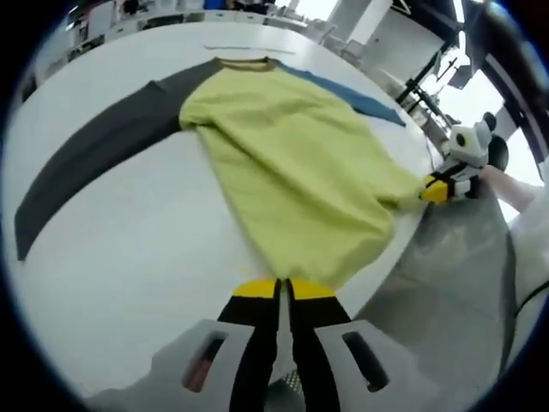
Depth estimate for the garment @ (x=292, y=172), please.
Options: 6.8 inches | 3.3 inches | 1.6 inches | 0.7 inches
6.8 inches
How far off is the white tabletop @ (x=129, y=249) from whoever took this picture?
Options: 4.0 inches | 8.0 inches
4.0 inches
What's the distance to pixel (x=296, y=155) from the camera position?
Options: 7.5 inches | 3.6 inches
7.5 inches
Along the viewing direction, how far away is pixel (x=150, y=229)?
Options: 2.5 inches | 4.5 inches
4.5 inches
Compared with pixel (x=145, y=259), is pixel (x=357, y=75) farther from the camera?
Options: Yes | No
Yes
